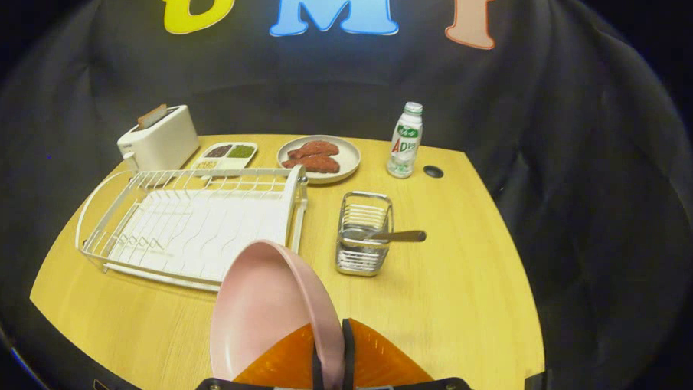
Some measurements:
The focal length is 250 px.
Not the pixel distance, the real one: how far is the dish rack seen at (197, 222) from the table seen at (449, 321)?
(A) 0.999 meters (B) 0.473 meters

B

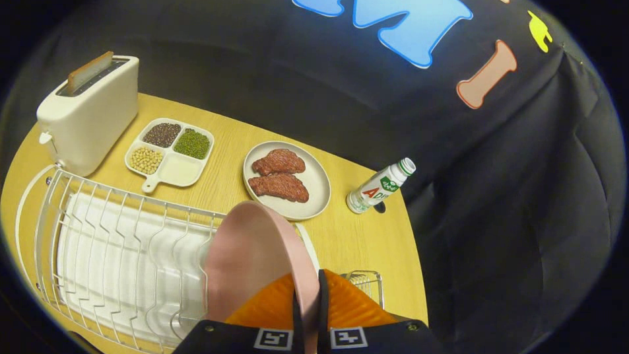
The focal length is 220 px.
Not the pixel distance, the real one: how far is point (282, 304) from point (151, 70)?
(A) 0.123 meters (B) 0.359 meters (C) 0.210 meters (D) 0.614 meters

D

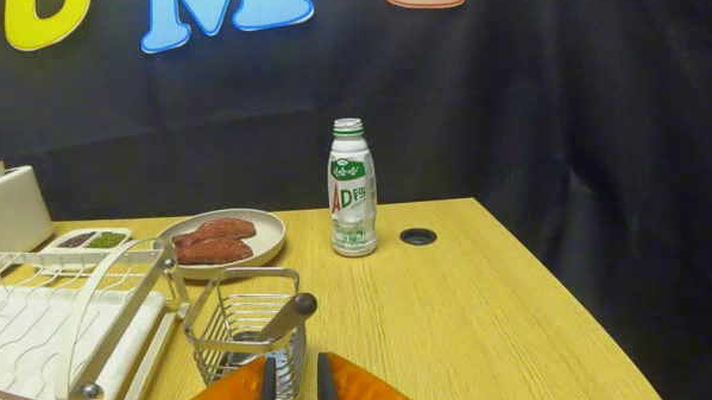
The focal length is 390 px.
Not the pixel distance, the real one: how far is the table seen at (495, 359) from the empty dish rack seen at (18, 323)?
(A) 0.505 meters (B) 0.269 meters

A

